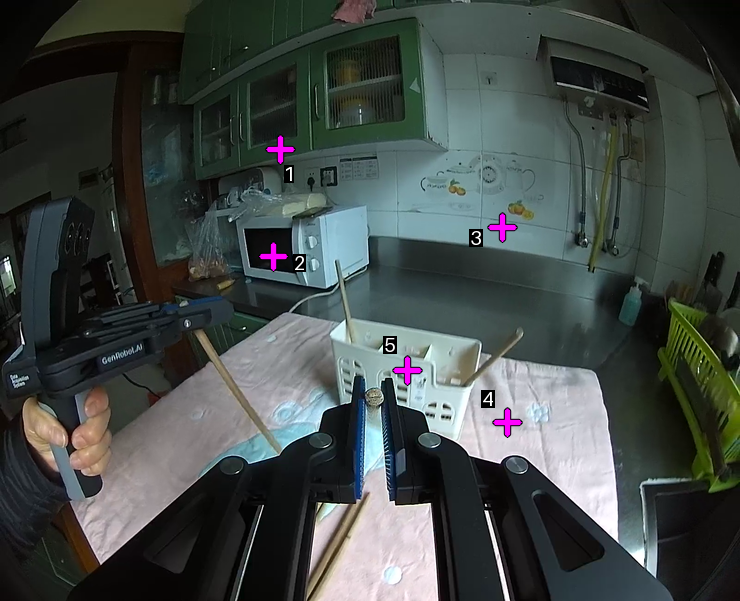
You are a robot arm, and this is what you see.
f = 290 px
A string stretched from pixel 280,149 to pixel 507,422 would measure 1013 millimetres.
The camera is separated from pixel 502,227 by 932 millimetres.
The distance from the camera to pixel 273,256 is 999 millimetres.
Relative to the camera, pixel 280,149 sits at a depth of 835 millimetres.
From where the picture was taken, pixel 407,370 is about 339 millimetres away.
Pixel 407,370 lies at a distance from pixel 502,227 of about 835 millimetres.
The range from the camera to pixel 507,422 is 393 millimetres.
